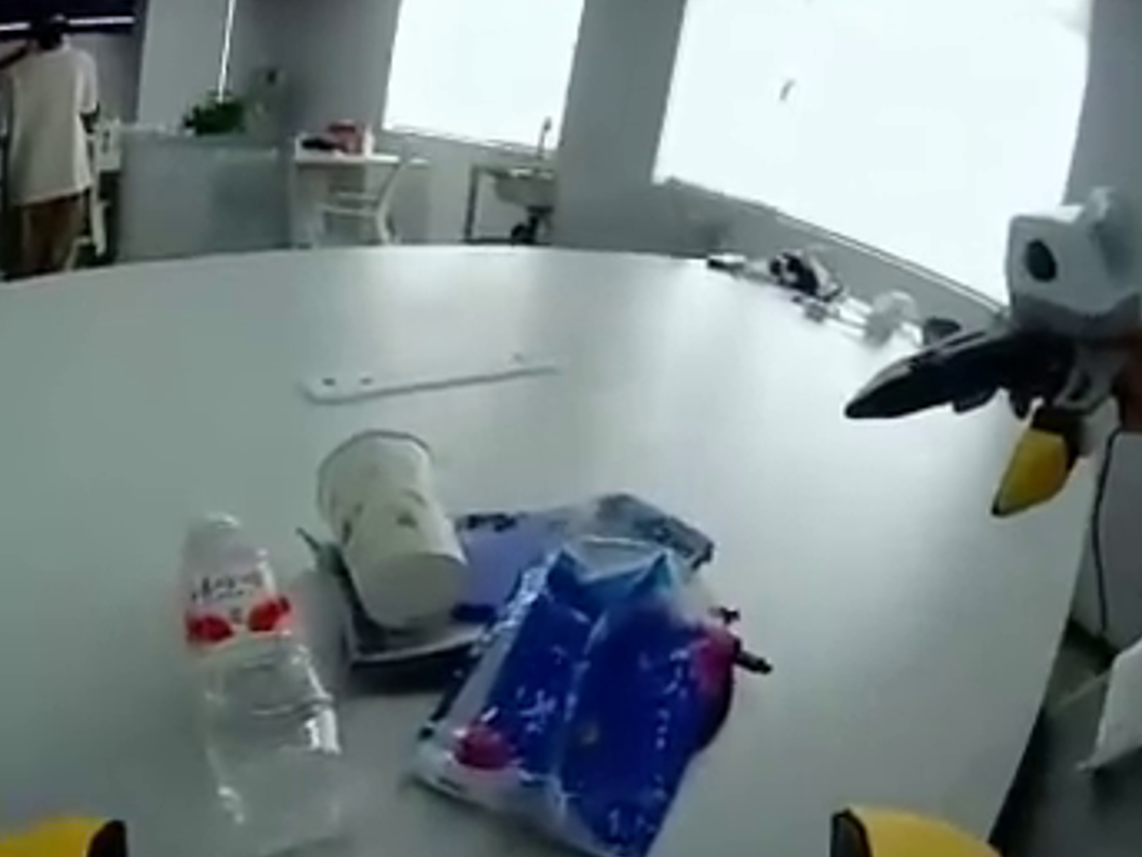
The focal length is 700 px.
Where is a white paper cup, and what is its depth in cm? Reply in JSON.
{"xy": [403, 556], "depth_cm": 31.1}
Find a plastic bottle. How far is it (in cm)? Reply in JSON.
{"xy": [270, 725], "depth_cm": 24.1}
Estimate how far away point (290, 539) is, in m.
0.411
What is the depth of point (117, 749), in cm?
26.0
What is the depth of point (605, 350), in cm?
83.6
